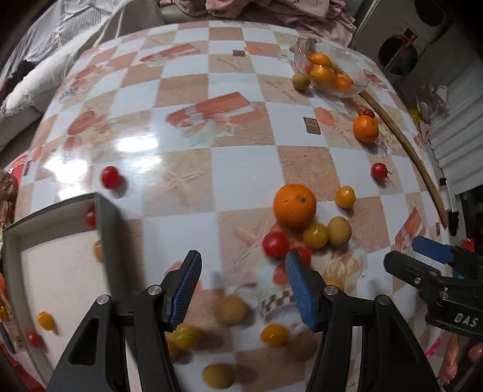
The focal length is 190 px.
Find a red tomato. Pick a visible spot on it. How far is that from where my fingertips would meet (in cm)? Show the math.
Where the fingertips would meet: at (243, 254), depth ≈ 13.1 cm
Red tomato: at (274, 242), depth ≈ 13.8 cm
Ahead = object depth - fingertip depth = 13.8 - 13.1 = 0.7 cm
Right of the fingertips ≈ 2.4 cm
Down from the fingertips ≈ -0.7 cm
Distance = sqrt(ahead^2 + right^2 + down^2) = sqrt(0.7^2 + 2.4^2 + (-0.7)^2) = 2.6 cm
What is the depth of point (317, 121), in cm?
20.1
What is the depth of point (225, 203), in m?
0.16
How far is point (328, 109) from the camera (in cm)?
21.2
